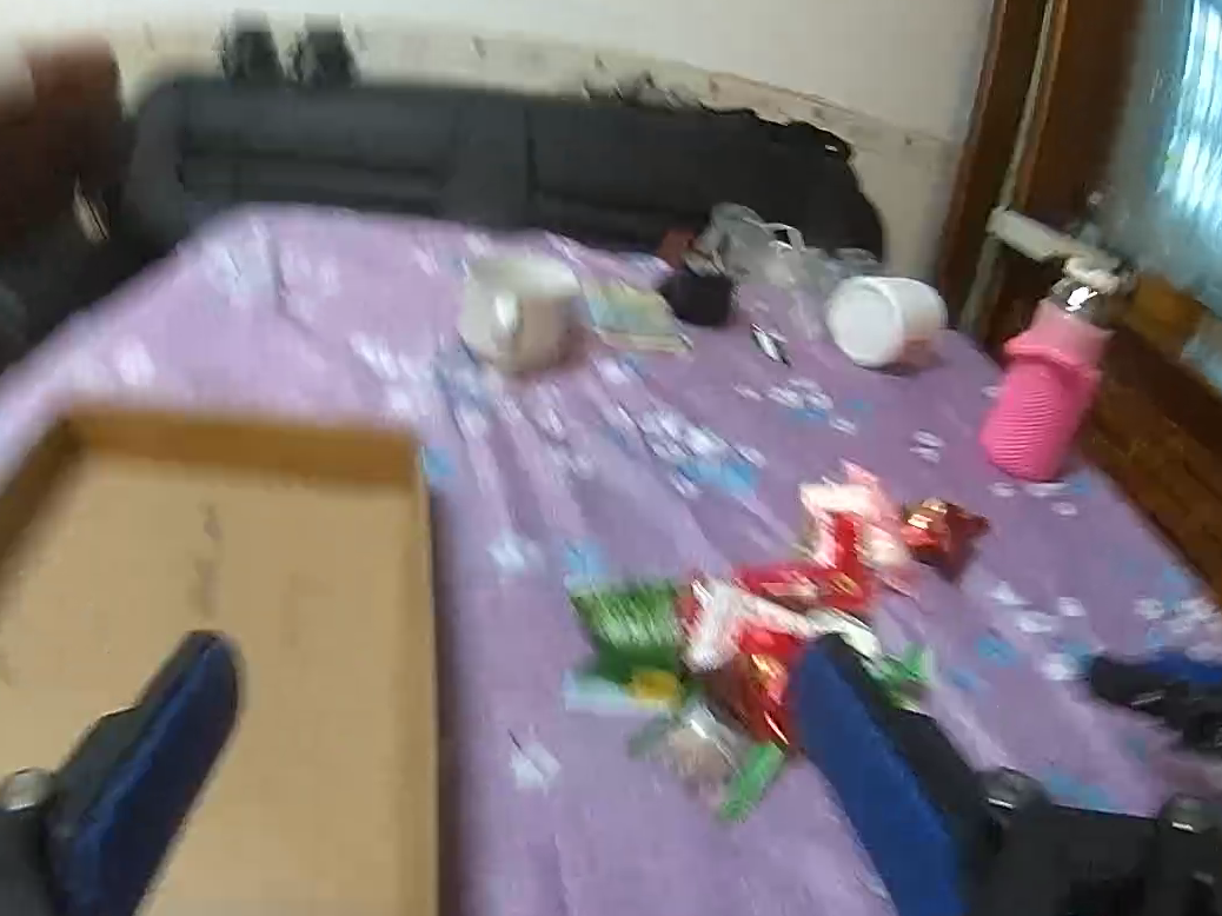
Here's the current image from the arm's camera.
grip width for the white mug @ (520,303) = 8.0 cm
estimated depth of the white mug @ (520,303) = 47.3 cm
